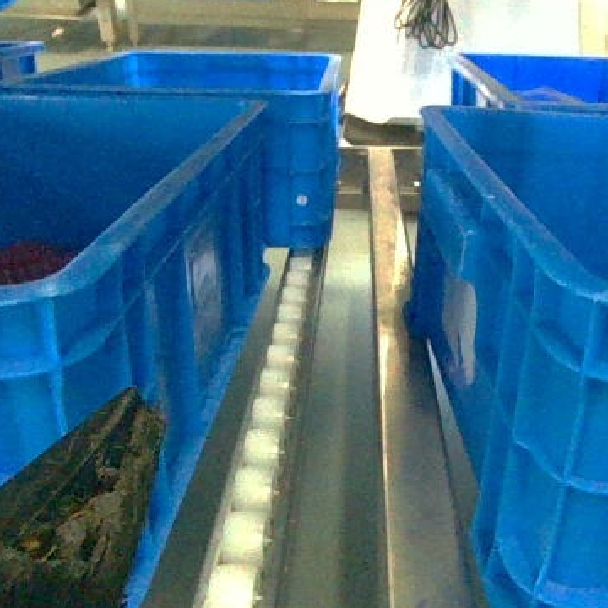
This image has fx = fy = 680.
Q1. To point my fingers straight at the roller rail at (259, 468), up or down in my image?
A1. down

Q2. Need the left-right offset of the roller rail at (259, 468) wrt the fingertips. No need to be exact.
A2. left 8 cm

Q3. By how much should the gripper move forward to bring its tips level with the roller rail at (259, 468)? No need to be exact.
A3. 22 cm

